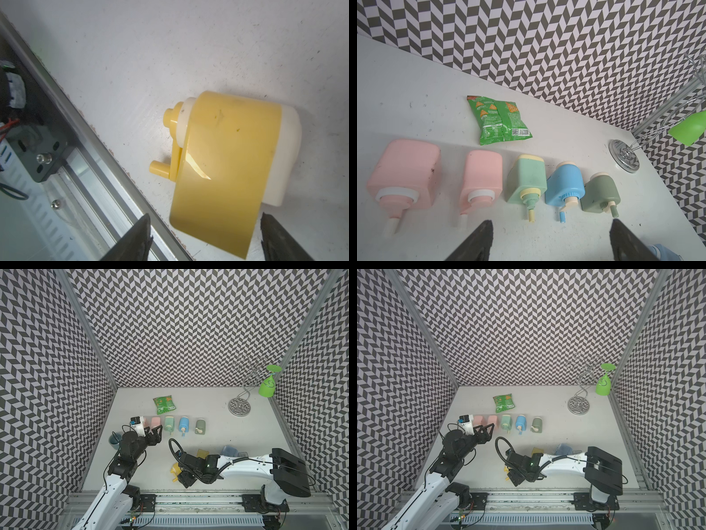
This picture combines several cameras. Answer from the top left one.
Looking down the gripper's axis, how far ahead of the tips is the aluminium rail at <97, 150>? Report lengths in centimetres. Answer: Approx. 7.0cm.
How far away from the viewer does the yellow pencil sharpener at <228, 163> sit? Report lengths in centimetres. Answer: Estimated at 8.0cm.
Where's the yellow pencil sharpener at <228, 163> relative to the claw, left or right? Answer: Right, judging by the image.
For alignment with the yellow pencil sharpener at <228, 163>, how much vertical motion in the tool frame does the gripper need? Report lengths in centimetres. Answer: Go 3.9cm up.
